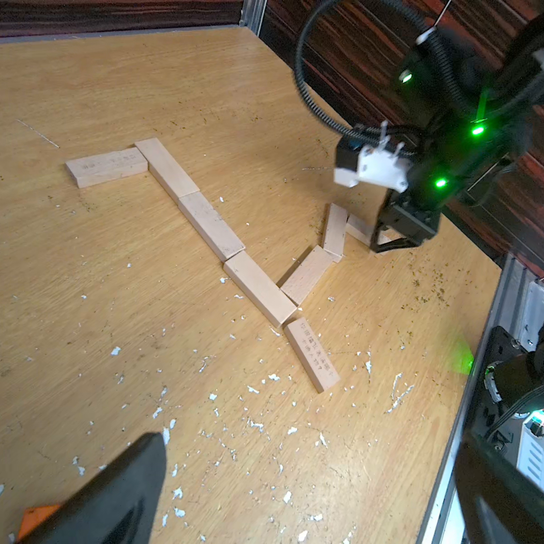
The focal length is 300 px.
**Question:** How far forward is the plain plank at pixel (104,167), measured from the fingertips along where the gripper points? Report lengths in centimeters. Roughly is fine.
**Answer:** Approx. 29cm.

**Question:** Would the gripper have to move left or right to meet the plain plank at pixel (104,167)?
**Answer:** Left, no doubt.

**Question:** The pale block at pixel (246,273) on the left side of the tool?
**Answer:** yes

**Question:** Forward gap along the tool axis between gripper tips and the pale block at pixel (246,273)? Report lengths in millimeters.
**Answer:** It's 244mm.

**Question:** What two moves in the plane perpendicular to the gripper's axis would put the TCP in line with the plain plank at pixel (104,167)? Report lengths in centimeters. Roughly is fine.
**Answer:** Move the gripper 22cm to the left and 4cm up.

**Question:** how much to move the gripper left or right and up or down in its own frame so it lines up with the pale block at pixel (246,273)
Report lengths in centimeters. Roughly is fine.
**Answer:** To line the gripper up with the pale block at pixel (246,273) in its own frame, it should move 6cm to the left and 6cm down.

